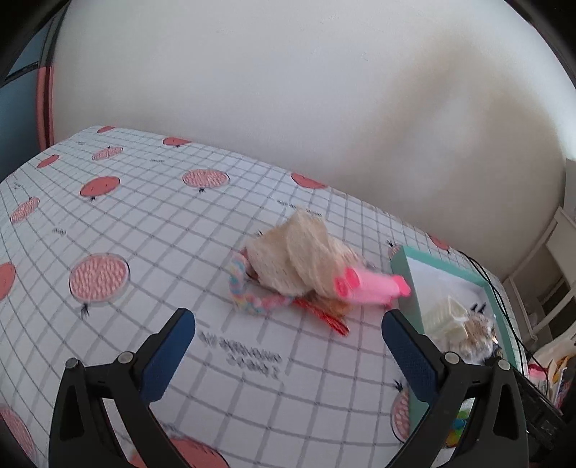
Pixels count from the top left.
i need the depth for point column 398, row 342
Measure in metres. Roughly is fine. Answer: 0.08
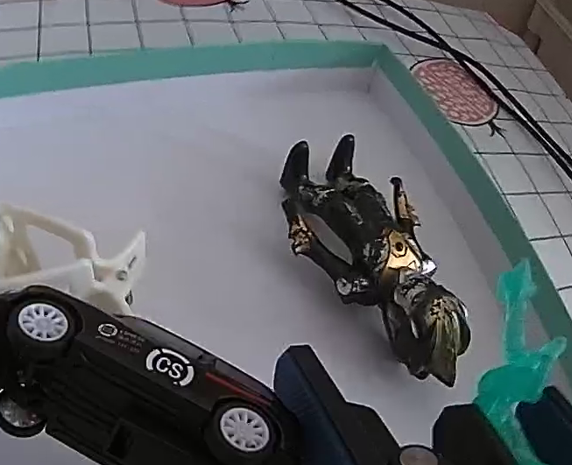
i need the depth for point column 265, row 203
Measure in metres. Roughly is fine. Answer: 0.22
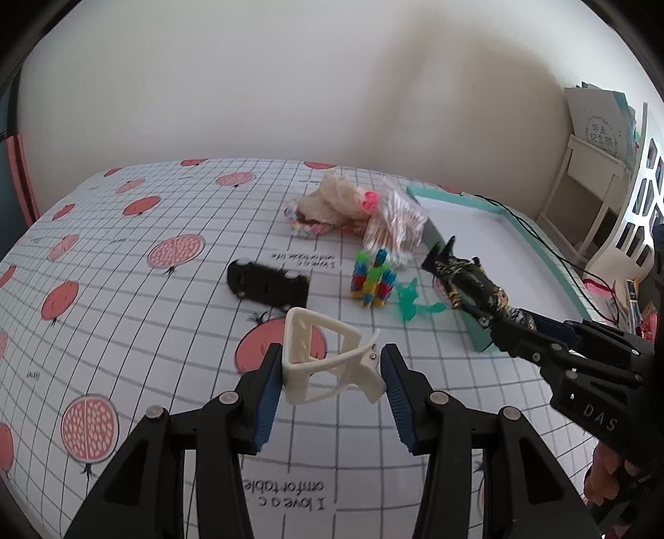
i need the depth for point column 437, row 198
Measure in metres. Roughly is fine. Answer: 0.39
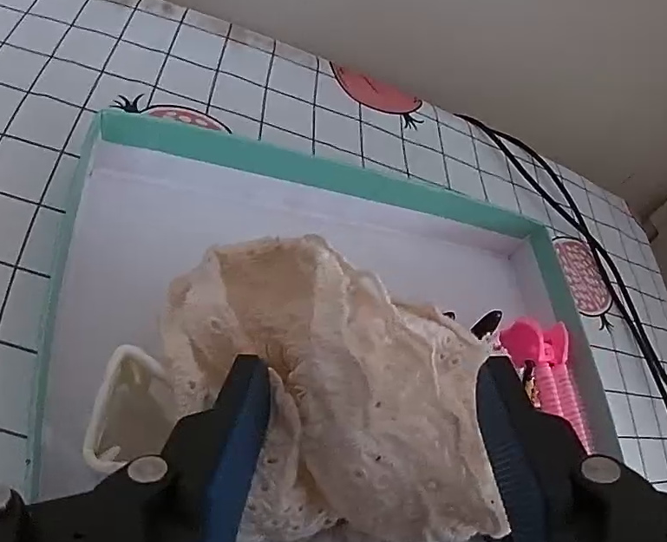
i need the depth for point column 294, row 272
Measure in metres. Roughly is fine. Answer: 0.12
